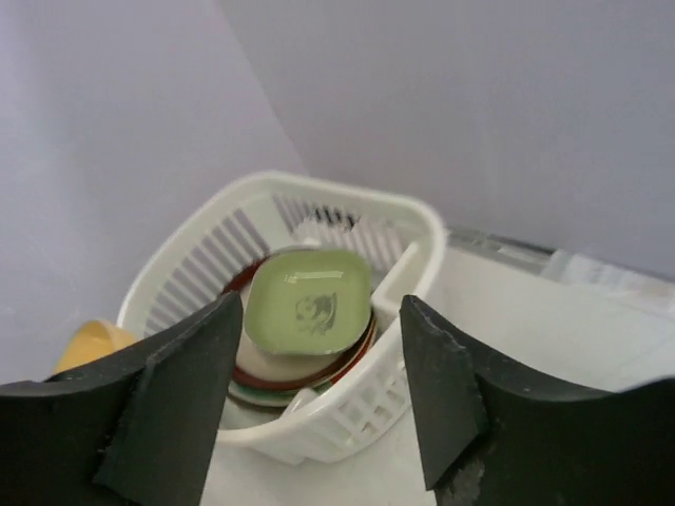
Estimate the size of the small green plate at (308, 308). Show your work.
Real size ≈ 14.5 cm
Opposite edges: (248, 302), (369, 302)
Apparent size = 369 − 248 = 121 px
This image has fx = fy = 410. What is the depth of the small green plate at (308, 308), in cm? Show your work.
Depth = focal length × real size / apparent size = 410 × 14.5 / 121 = 49.1 cm
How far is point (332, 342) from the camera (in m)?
0.457
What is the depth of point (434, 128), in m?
0.520
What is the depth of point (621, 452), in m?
0.040
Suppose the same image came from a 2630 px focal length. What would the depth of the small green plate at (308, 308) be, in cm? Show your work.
Depth = focal length × real size / apparent size = 2630 × 14.5 / 121 = 315.2 cm
